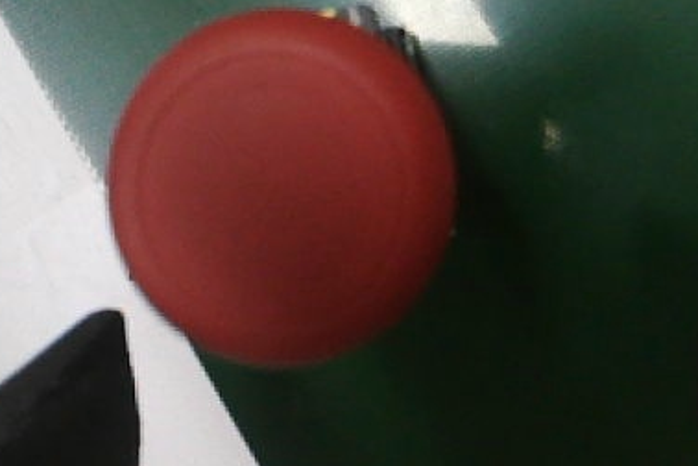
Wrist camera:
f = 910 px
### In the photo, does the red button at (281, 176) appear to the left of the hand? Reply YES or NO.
YES.

